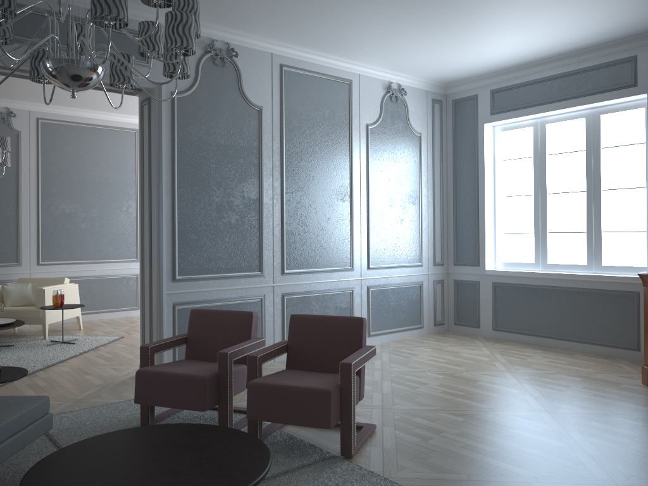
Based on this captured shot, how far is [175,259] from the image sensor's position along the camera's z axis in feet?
13.9

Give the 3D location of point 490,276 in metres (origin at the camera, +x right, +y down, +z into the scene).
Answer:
(1.75, 0.45, 5.89)

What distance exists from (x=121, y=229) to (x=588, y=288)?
18.9 ft

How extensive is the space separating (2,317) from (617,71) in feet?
21.3

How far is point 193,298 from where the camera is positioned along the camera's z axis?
435 cm

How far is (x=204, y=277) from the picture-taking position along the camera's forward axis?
4392mm

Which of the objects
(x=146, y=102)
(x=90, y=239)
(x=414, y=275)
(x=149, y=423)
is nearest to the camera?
(x=149, y=423)

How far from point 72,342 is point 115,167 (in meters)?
2.80

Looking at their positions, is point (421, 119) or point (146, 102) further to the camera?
point (421, 119)

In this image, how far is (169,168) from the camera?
4.23 metres

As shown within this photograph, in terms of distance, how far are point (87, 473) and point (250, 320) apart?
57.5 inches

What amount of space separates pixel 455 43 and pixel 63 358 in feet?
14.5

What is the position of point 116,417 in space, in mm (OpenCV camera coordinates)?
(-1227, 1094, 3322)

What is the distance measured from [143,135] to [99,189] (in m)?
3.51

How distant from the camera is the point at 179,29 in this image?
82.7 inches

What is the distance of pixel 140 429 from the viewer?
8.05 feet

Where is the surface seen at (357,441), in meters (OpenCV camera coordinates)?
(0.17, 1.06, 2.86)

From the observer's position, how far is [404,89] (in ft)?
19.1

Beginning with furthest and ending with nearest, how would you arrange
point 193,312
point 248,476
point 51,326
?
point 51,326 > point 193,312 > point 248,476

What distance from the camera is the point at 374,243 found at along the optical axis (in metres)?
5.59

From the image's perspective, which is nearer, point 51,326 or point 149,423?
point 149,423

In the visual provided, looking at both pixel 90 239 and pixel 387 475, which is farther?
pixel 90 239

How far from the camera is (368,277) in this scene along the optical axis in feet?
18.1
